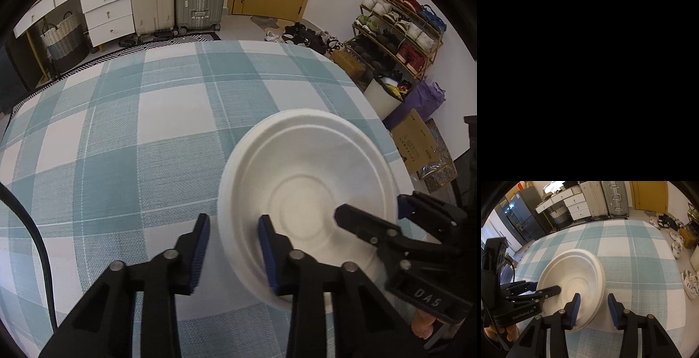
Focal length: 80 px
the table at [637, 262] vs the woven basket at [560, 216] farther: The woven basket.
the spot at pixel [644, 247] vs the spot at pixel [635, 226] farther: The spot at pixel [635, 226].
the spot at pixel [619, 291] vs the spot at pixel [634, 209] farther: The spot at pixel [634, 209].
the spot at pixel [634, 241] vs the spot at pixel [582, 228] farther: The spot at pixel [582, 228].
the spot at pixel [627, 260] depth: 177mm.
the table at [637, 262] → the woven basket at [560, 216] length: 1769mm.
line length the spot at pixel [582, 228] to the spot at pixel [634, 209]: 2139mm.
